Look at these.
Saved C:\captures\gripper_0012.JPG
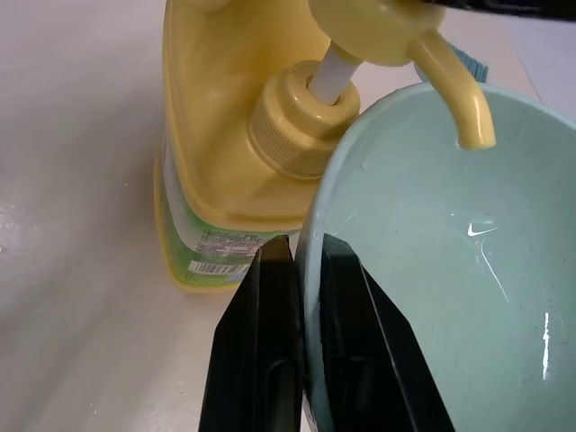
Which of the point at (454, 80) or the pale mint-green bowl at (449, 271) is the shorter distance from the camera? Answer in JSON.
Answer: {"value": "point at (454, 80)"}
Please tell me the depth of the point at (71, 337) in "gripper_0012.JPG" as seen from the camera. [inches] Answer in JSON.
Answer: {"value_in": 6.8}
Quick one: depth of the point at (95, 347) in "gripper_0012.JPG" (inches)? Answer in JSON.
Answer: {"value_in": 6.8}
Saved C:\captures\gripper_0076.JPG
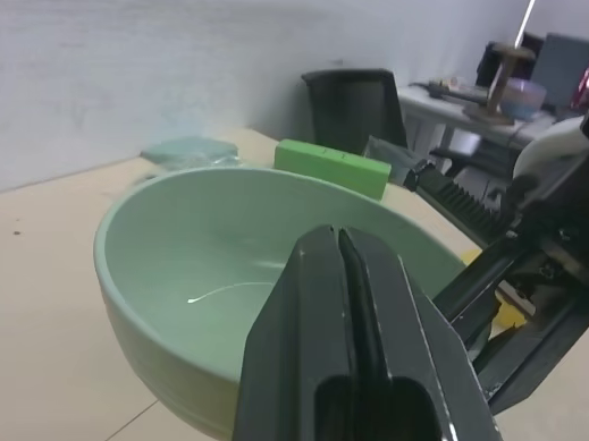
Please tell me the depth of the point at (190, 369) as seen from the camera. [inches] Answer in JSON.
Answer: {"value_in": 3.9}
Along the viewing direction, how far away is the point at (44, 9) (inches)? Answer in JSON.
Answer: {"value_in": 19.8}
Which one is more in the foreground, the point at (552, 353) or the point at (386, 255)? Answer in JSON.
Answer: {"value": "point at (386, 255)"}
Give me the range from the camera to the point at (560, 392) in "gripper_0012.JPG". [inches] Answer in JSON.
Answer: {"value_in": 5.2}
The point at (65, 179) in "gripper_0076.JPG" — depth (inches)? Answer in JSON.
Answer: {"value_in": 24.9}
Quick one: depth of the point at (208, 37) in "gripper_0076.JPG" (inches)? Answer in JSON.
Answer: {"value_in": 27.7}
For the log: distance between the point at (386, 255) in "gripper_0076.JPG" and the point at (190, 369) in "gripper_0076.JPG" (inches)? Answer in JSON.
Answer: {"value_in": 2.1}
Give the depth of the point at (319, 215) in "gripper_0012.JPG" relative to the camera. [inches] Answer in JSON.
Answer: {"value_in": 3.0}
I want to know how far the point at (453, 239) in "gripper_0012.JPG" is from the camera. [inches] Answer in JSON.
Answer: {"value_in": 5.4}
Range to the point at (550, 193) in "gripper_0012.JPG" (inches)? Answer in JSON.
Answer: {"value_in": 5.3}
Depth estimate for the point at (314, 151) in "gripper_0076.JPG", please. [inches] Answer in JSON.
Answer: {"value_in": 28.2}
